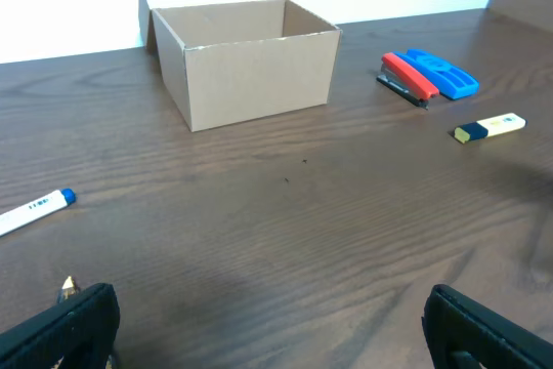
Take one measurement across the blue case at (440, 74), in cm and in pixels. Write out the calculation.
True size ≈ 12.4 cm
Edges: (407, 52), (471, 95)
Size in pixels = sqrt((471 - 407)^2 + (95 - 52)^2) = 77 px
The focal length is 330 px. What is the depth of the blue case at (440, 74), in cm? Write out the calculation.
Distance = focal length * true size / size in pixels = 330 * 12.4 / 77 = 53.1 cm
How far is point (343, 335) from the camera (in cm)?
23.0
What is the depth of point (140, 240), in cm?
27.6
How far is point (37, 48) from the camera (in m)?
0.49
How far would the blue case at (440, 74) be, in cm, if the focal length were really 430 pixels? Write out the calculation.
Distance = focal length * true size / size in pixels = 430 * 12.4 / 77 = 69.2 cm
